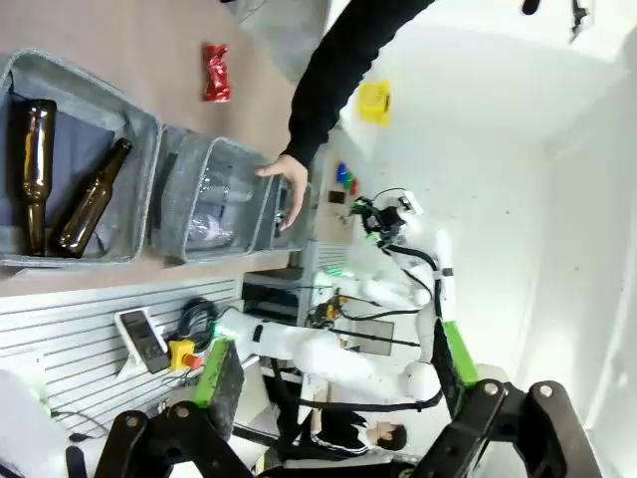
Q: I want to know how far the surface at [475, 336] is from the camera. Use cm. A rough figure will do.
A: I'd say 352 centimeters.
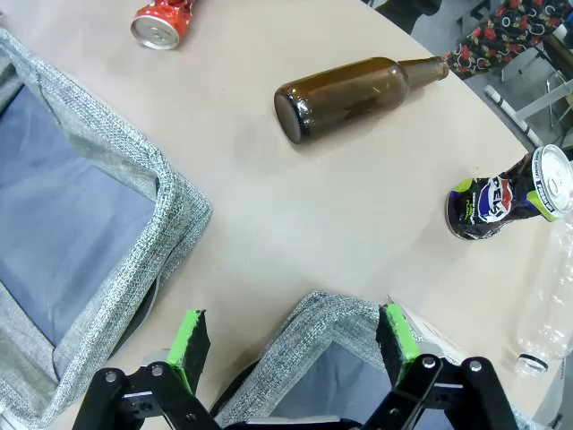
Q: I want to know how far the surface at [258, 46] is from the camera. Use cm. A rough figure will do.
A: I'd say 29 centimeters.
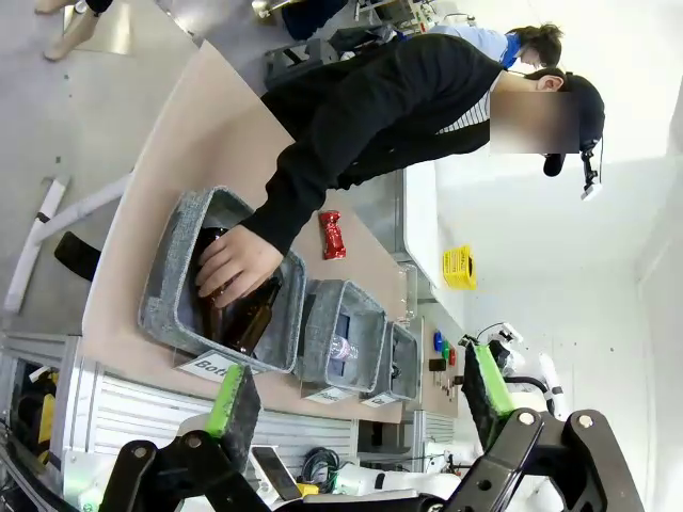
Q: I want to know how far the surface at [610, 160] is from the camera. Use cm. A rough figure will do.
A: I'd say 194 centimeters.
